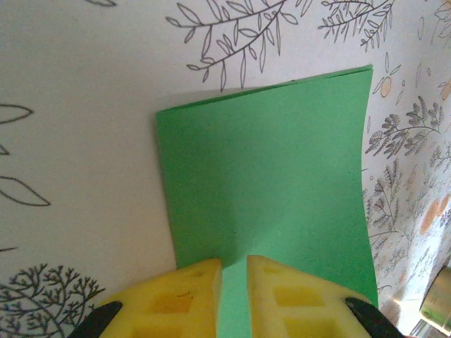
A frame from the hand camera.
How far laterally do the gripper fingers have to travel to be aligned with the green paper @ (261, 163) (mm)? The lateral shift required before the jaws line up with the green paper is 9 millimeters right.
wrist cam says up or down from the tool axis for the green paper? Pointing the TCP at the green paper means moving it in the image up.
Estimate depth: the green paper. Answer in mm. From the viewpoint of this photo, the green paper is 89 millimeters away.
